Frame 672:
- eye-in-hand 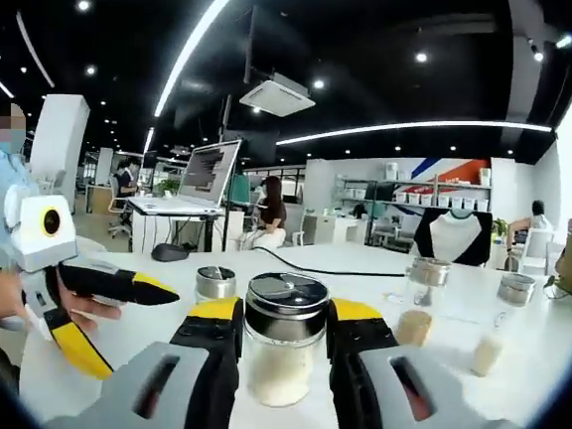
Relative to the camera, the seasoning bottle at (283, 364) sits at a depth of 0.1m.
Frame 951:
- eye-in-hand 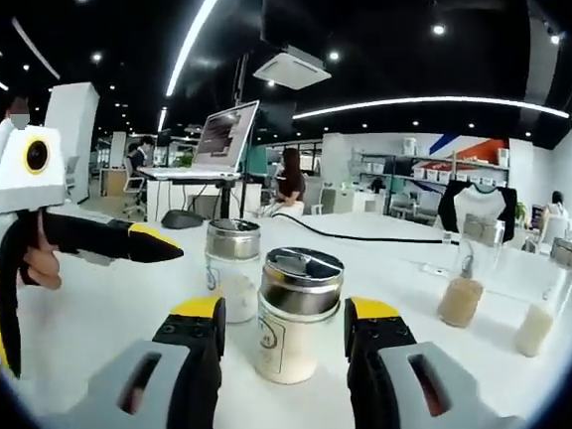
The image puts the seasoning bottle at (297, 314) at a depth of 0.1m.
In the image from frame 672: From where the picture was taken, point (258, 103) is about 3.1m away.
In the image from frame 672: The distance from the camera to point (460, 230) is 0.8m.
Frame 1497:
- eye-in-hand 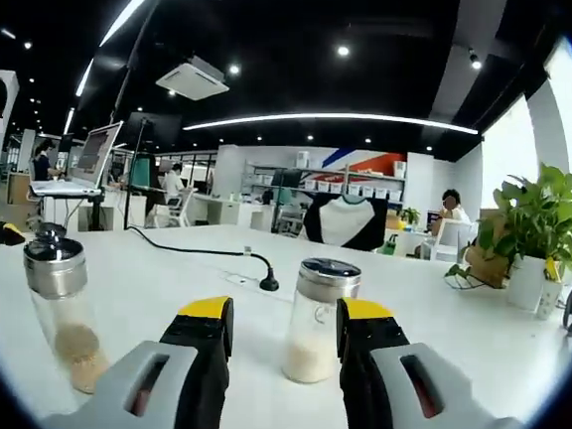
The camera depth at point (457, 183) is 3.6m.
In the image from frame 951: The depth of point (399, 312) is 0.2m.
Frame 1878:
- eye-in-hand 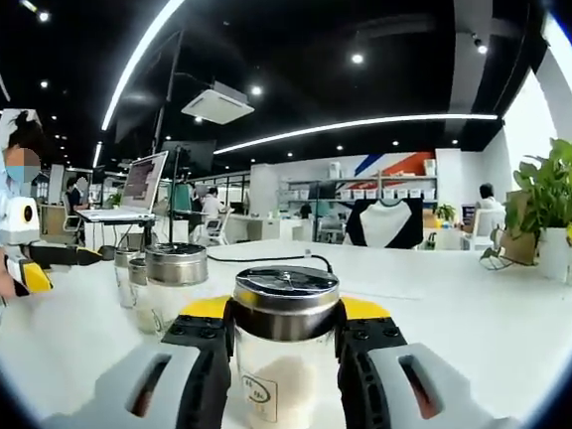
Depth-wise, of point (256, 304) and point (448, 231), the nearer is point (256, 304).
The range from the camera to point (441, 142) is 3.8m.
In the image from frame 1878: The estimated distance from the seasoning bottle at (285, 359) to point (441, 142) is 5.5m.
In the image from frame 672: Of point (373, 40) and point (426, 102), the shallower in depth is point (373, 40).
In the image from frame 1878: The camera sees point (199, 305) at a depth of 0.1m.
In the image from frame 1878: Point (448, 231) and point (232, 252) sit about 2.5m from each other.
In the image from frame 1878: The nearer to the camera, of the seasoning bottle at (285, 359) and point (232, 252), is the seasoning bottle at (285, 359).
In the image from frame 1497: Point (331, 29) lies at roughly 1.7m from the camera.
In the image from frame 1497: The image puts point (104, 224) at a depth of 1.5m.
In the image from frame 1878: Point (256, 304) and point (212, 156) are 2.0m apart.
